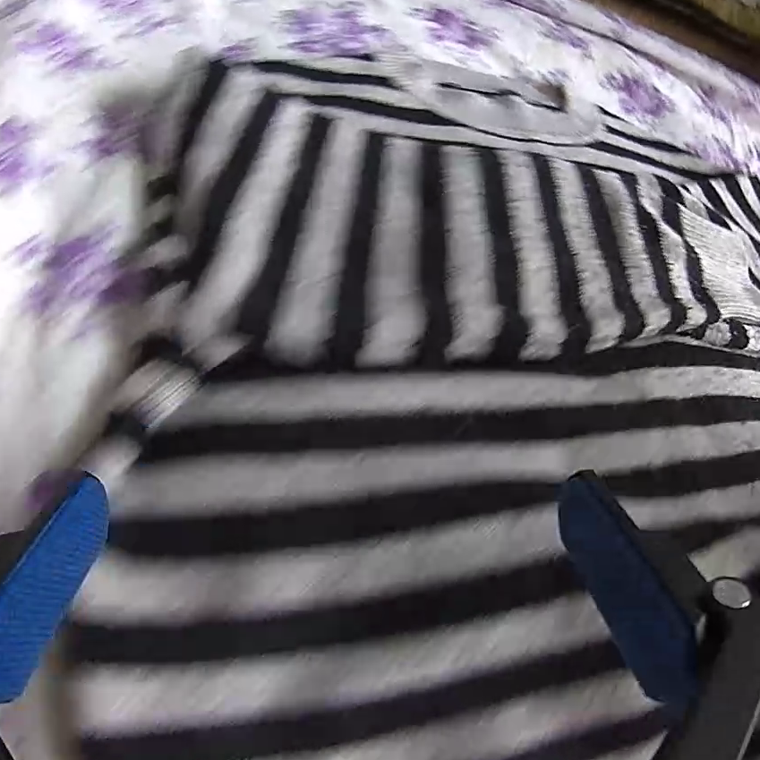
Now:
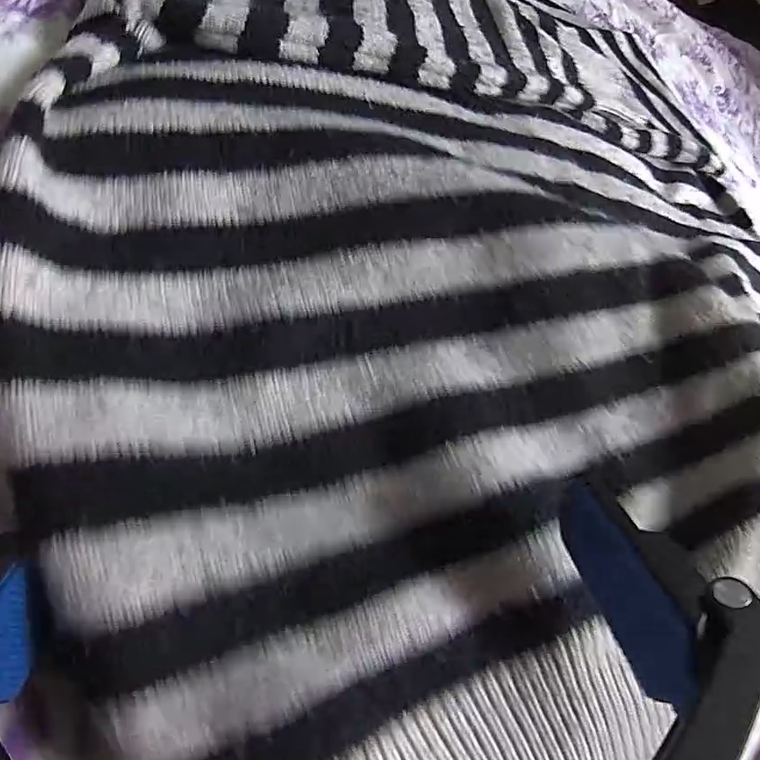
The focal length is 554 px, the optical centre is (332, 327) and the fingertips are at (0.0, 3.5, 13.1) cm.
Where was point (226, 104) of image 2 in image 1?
[298, 458]
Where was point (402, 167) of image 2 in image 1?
[492, 528]
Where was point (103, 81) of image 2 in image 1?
[170, 427]
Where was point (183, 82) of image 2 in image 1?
[253, 430]
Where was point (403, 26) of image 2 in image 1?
[507, 279]
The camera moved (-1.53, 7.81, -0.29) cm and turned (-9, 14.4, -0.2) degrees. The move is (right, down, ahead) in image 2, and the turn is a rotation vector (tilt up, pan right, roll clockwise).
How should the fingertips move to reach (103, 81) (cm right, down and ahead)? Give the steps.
In image 1: (170, 427)
Lens distortion: too large to triangulate
Depth by eye ≈ 14.0 cm
Right of the camera ≈ -6.7 cm
Down from the camera ≈ -7.2 cm
Offset = (right, down, depth) - fingertips = (-6.7, -7.2, 14.0) - (0.0, 3.5, 13.1) = (-6.7, -10.7, 0.9) cm
Between the fingers? no
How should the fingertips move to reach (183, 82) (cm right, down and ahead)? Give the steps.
In image 1: (253, 430)
Lens distortion: too large to triangulate
Depth by eye ≈ 15.0 cm
Right of the camera ≈ -4.4 cm
Down from the camera ≈ -7.3 cm
Offset = (right, down, depth) - fingertips = (-4.4, -7.3, 15.0) - (0.0, 3.5, 13.1) = (-4.4, -10.8, 1.9) cm
Between the fingers? no
